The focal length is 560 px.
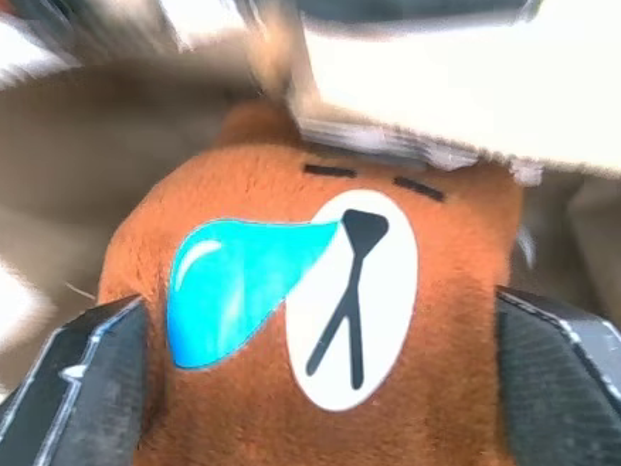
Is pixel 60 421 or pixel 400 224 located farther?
pixel 400 224

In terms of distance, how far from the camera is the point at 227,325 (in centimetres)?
9.5

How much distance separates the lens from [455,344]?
0.094 metres

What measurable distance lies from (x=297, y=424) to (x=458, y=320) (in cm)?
3.2

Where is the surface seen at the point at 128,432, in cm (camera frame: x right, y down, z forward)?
(-2.6, 2.9, 7.8)

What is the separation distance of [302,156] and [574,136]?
0.047 m

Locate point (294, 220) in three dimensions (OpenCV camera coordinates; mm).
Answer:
(-3, -2, 101)

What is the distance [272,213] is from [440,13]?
0.042 m

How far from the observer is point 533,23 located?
8.9 cm

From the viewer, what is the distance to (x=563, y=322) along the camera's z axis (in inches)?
3.18

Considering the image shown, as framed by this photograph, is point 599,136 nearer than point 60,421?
No

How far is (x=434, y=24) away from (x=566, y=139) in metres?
0.028

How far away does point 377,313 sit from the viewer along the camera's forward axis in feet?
0.313

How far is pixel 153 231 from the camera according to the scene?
0.103 metres

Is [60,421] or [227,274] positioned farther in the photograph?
[227,274]

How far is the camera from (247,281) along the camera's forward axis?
0.097m

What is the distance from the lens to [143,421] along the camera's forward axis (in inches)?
3.60

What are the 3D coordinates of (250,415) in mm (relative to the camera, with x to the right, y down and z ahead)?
(-10, 30, 90)

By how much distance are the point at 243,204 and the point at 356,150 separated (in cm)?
2.8

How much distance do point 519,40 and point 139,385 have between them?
0.262ft

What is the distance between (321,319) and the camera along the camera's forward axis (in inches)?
3.73
